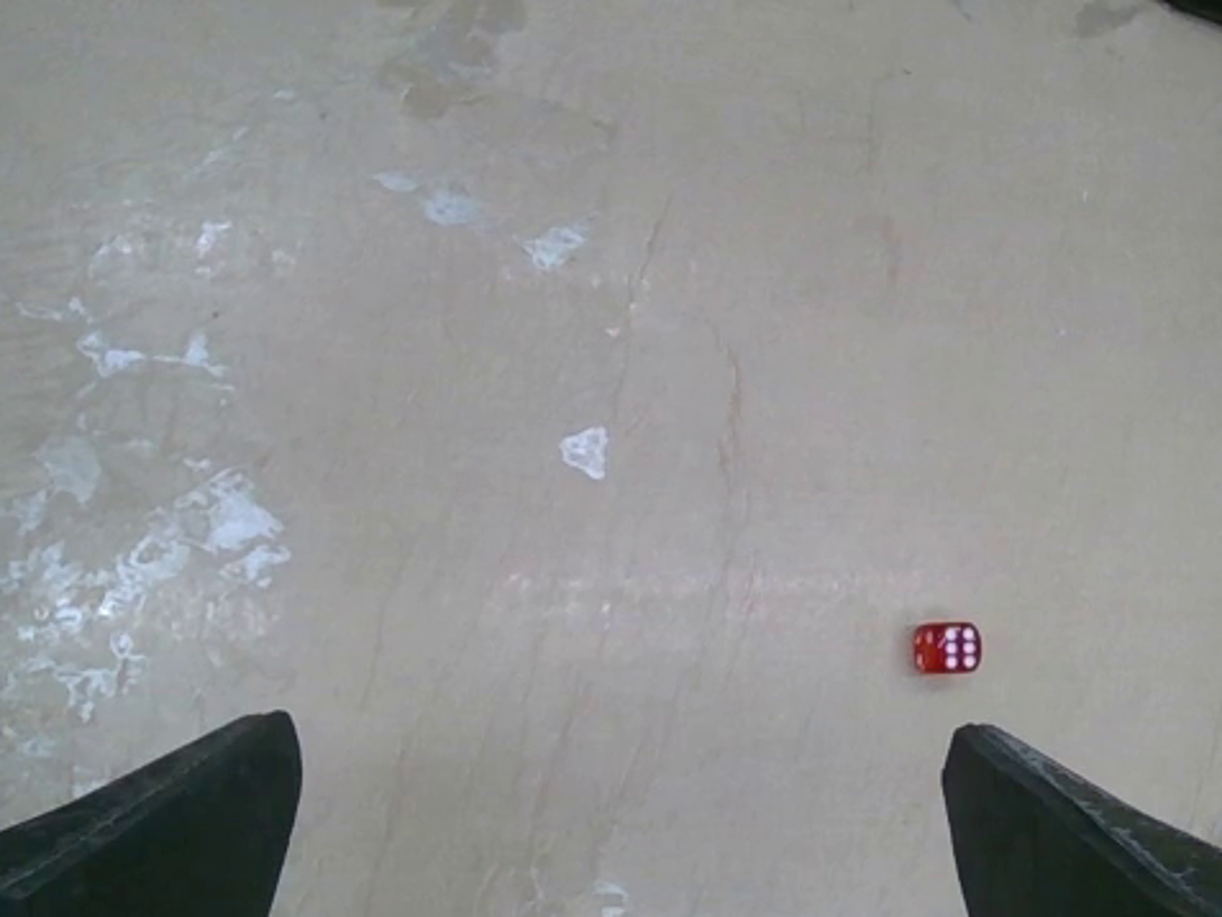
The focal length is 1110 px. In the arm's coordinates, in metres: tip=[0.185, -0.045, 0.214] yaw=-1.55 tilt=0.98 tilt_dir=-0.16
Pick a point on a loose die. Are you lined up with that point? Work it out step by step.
Loose die: pixel (944, 651)
Going straight down, the gripper lands at: (472, 709)
Error right in the image ≈ 0.158 m
Error up in the image ≈ 0.021 m
Image right, in the arm's axes = (cos(yaw), sin(yaw)) = (cos(-1.55), sin(-1.55)) = (0.021, -1.000)
Image up, in the arm's axes = (-sin(yaw), cos(yaw)) = (1.000, 0.021)
Move = error right * image right + error up * image up = 0.158 * (0.021, -1.000) + 0.021 * (1.000, 0.021) = (0.024, -0.158) m
Goal = tip + move = (0.185, -0.045) + (0.024, -0.158) = (0.209, -0.203) m
Distance to move = sqrt(0.024^2 + (-0.158)^2) = 0.160 m
Lined up (within 0.02 m)? 0.160 >= 0.02, so no
